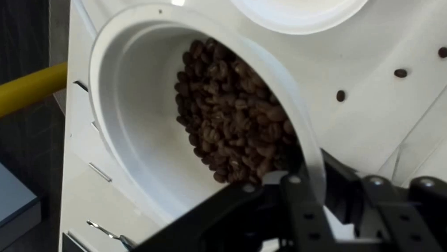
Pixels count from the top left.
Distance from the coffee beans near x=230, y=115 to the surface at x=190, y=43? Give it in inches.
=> 2.2 in
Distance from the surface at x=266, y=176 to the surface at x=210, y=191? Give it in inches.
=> 4.2 in
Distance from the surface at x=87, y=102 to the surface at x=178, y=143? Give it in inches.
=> 15.9 in
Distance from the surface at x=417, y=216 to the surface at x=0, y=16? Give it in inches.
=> 87.3 in
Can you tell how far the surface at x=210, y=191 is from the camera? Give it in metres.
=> 0.248 m
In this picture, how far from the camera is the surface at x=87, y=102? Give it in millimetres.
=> 597 mm
